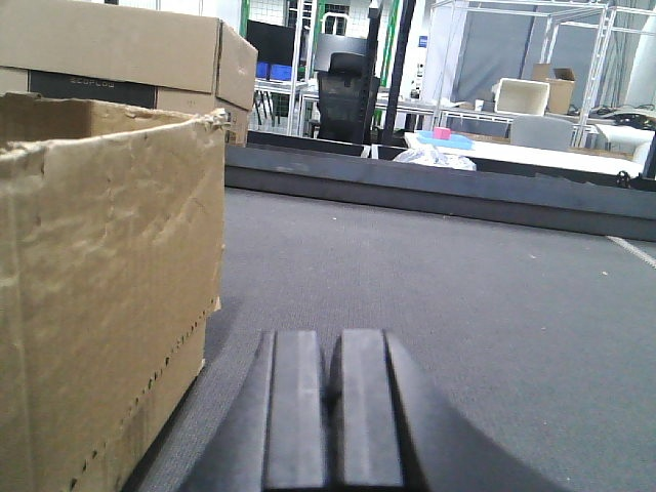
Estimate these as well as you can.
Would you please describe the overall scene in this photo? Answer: The photo looks low across a dark, mostly bare surface, with a brown cardboard box at the left and dark gripper fingers at the bottom. A raised dark edge runs along the far side of the surface. Beyond it is a bright room with large windows, a dark office-style chair, metal framing and assorted items.
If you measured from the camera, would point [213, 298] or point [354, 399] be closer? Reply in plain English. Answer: Comparing how far point [213, 298] and point [354, 399] are from the camera, the nearer is point [354, 399].
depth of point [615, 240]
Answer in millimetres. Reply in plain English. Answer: The camera is separated from point [615, 240] by 912 millimeters.
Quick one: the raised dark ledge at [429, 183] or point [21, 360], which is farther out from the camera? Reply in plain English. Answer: Of point [21, 360] and the raised dark ledge at [429, 183], the camera is farther from the raised dark ledge at [429, 183].
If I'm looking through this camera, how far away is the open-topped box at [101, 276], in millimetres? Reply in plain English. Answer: The open-topped box at [101, 276] lies at roughly 206 millimeters from the camera.
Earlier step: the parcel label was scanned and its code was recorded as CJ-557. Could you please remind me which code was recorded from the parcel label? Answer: CJ-557
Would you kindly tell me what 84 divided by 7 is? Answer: It is 12.
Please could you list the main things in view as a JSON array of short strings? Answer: ["cardboard boxes", "dark surface", "gripper fingers", "raised dark edge", "dark chair", "windows", "metal framing", "pink object"]
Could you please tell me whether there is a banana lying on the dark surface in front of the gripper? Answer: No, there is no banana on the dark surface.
